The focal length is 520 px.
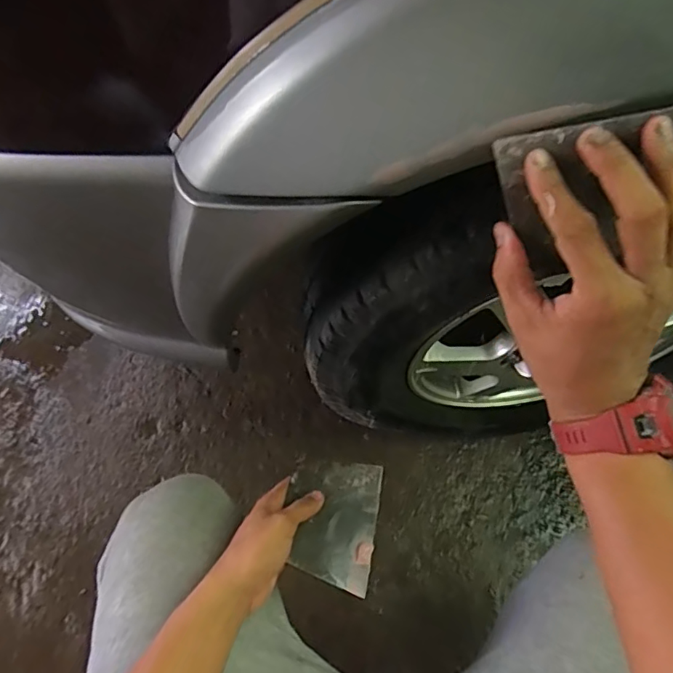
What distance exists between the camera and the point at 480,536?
85.5cm

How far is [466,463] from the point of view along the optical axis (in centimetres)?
90.5

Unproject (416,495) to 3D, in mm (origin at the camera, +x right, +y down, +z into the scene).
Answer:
(134, 267, 882)

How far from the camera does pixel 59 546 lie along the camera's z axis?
34.38 inches

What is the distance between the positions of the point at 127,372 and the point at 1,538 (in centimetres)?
34.3

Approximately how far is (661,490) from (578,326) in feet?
0.372

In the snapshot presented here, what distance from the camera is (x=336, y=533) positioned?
0.541 m

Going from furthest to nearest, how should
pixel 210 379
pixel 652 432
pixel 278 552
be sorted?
pixel 210 379 > pixel 278 552 > pixel 652 432

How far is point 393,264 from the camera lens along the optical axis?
0.478 meters

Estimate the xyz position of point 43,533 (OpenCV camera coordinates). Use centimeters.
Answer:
(-49.4, 33.1, 88.3)

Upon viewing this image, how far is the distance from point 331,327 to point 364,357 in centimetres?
5.9

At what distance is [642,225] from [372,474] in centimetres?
40.8

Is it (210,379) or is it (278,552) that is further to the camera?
(210,379)

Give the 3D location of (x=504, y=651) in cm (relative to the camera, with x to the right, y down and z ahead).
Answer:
(16.4, 30.7, 51.1)

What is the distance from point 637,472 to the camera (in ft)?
1.064

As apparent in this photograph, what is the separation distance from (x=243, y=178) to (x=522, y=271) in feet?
0.634

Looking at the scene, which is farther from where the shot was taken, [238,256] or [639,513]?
[238,256]

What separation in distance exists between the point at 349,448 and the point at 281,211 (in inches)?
24.93

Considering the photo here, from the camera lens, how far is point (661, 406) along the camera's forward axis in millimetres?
316

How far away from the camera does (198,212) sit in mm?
377

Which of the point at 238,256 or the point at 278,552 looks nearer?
the point at 238,256

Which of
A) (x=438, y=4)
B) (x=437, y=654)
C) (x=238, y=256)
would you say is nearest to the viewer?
(x=438, y=4)

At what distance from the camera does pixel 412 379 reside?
694mm
